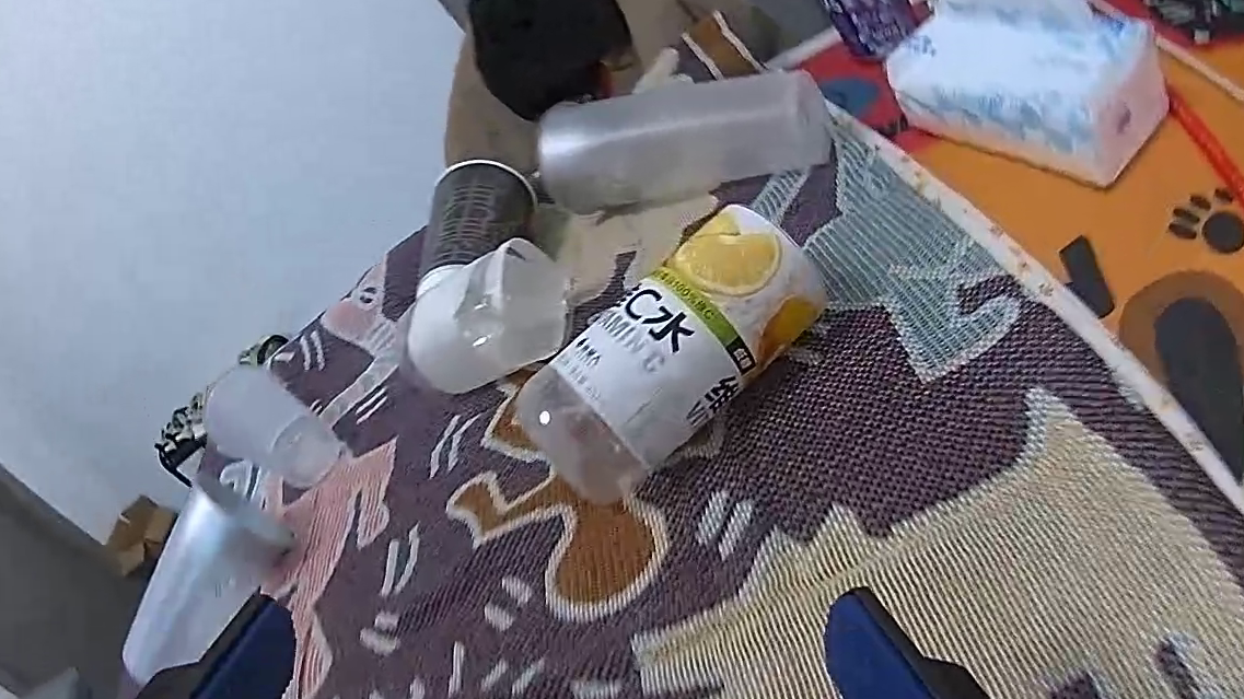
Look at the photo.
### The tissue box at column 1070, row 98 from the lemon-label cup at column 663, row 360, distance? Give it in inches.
They're about 8.8 inches apart.

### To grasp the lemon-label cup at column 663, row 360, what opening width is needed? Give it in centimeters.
About 5.9 centimeters.

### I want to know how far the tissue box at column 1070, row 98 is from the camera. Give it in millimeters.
It's about 208 millimeters away.

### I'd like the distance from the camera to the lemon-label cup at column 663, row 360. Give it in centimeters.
25.4 centimeters from the camera.

